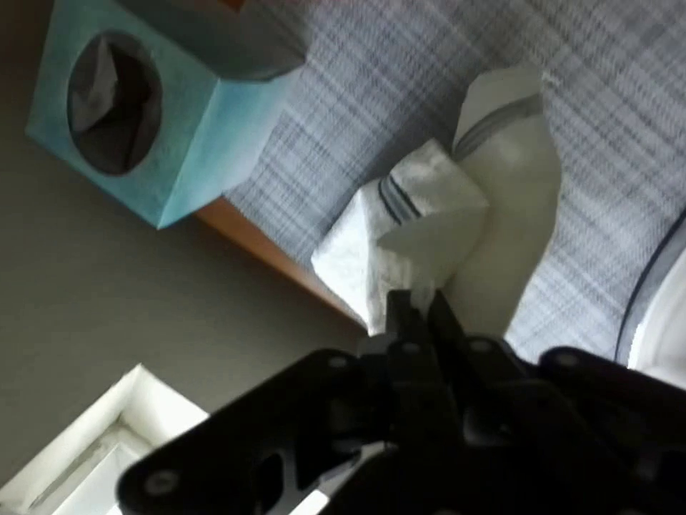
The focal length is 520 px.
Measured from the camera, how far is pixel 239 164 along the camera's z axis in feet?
1.342

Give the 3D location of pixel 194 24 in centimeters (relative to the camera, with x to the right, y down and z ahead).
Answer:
(-9.5, -14.8, 33.2)

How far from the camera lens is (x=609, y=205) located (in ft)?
1.254

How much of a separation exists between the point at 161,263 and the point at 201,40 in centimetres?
25.3

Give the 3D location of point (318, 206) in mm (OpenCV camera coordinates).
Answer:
(-22, -44, 450)

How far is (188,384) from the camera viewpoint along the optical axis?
1.424 feet

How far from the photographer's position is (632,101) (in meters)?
0.351

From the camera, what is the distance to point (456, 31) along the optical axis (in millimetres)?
363

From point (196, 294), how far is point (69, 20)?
264 millimetres

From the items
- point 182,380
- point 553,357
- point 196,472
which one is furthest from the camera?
point 182,380

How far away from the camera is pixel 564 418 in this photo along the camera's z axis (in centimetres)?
9.5

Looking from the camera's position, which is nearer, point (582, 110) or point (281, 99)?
point (582, 110)

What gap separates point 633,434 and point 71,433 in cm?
38.4

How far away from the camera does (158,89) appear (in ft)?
1.009

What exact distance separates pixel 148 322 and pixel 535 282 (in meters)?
0.327

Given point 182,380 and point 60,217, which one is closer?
point 182,380

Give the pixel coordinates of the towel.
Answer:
[509,215]

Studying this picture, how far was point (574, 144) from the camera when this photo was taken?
371 mm
